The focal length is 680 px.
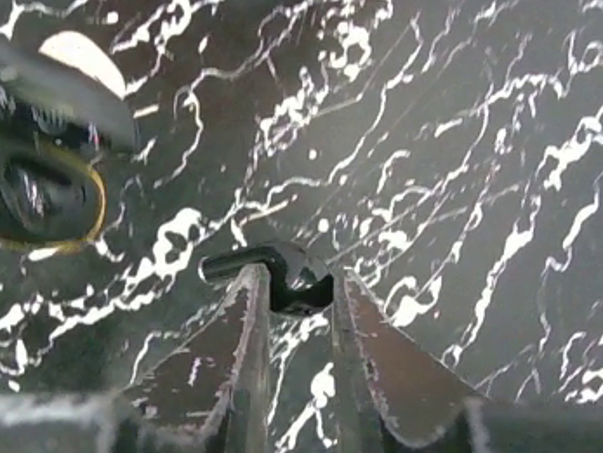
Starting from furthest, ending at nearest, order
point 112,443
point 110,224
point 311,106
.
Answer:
point 311,106 > point 110,224 > point 112,443

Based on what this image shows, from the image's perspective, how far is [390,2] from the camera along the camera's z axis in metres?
0.509

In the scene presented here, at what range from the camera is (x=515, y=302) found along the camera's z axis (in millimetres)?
491

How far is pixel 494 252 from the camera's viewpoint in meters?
0.494

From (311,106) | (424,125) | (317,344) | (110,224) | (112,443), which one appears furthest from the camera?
(424,125)

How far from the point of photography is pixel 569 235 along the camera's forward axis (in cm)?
52.5

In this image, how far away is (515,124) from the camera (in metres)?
0.529

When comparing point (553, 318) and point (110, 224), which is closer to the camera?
point (110, 224)

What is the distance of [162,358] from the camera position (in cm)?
39.1

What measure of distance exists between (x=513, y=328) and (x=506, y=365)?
27 mm

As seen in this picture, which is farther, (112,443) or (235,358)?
(235,358)

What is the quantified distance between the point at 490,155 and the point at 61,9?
1.044 ft

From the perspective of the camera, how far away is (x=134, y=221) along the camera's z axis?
40.2 centimetres

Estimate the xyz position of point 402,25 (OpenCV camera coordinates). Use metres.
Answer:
(0.076, -0.153, 0.509)

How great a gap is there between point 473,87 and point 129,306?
0.306 metres

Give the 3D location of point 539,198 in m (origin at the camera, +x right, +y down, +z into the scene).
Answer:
(0.183, -0.022, 0.521)

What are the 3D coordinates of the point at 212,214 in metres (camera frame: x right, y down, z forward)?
(-0.054, -0.008, 0.421)

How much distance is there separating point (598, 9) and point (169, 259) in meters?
0.450

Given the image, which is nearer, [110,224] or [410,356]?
[410,356]

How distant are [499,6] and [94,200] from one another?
482mm

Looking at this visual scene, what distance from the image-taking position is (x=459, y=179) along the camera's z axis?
0.496 metres

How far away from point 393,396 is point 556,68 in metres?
0.545

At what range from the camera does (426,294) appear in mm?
465
